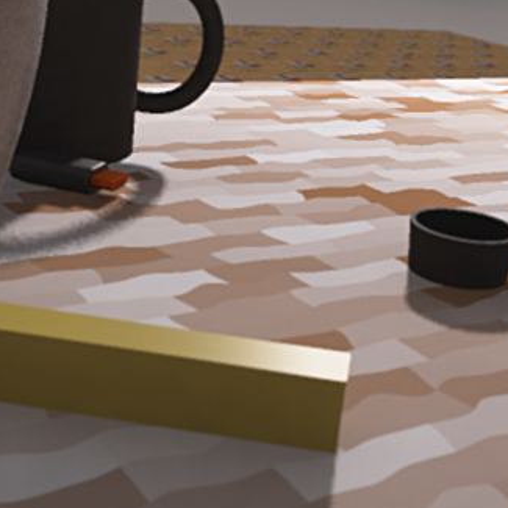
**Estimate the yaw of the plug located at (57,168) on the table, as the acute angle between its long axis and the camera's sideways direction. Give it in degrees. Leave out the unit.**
18

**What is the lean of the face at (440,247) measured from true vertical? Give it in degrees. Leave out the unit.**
6

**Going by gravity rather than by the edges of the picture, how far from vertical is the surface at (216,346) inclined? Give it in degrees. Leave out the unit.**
90

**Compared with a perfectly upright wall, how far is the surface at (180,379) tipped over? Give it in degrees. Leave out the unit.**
0

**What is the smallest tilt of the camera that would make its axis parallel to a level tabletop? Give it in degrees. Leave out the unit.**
20

